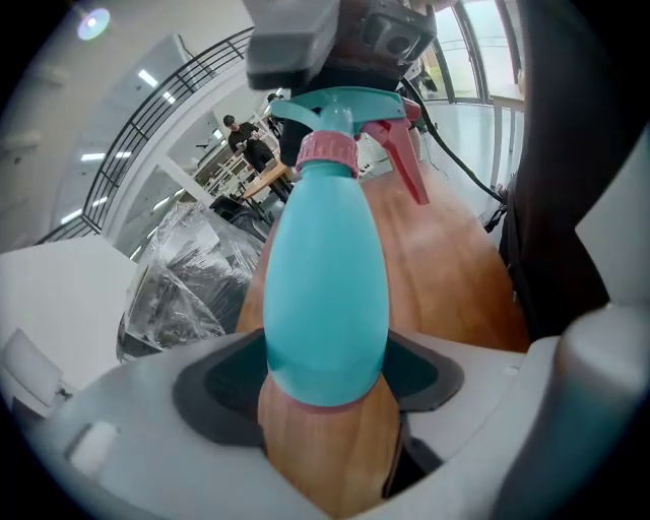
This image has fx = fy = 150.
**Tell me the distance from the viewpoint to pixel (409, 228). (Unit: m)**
0.275 metres

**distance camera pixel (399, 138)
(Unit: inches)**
3.7 inches

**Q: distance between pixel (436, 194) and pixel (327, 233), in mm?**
353 millimetres

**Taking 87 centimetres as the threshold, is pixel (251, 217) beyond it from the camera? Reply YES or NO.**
YES

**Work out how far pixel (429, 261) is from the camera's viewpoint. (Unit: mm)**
223 millimetres

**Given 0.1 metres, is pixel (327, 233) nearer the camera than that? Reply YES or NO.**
YES

